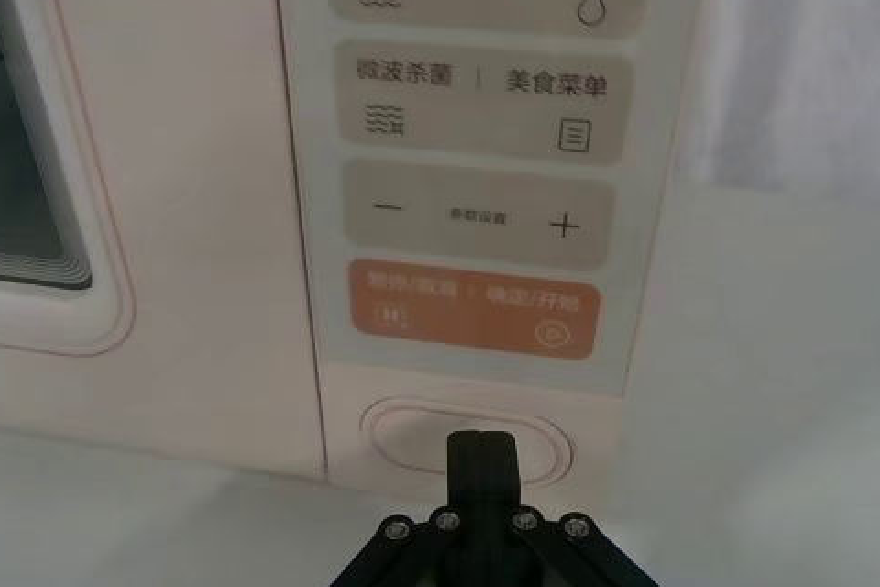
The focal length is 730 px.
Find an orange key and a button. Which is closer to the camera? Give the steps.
Orange key: pixel (473, 312), depth ≈ 16.9 cm
Button: pixel (411, 433), depth ≈ 19.6 cm
Depths: 16.9 < 19.6
Closer to the camera: orange key
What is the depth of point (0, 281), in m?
0.202
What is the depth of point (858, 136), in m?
0.444
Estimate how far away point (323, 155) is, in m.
0.155
